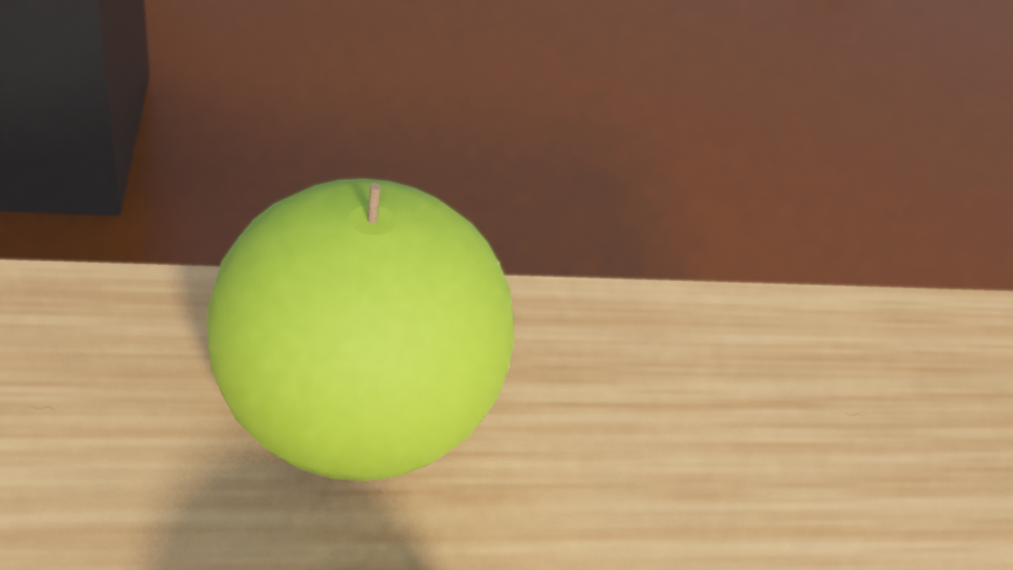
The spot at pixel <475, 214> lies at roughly 162.4 centimeters from the camera.
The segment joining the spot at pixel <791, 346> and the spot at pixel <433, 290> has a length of 15.5 centimeters.
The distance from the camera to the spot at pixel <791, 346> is 37.4 centimeters.
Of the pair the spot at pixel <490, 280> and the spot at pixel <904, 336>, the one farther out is the spot at pixel <904, 336>.
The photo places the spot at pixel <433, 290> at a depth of 26.7 centimeters.
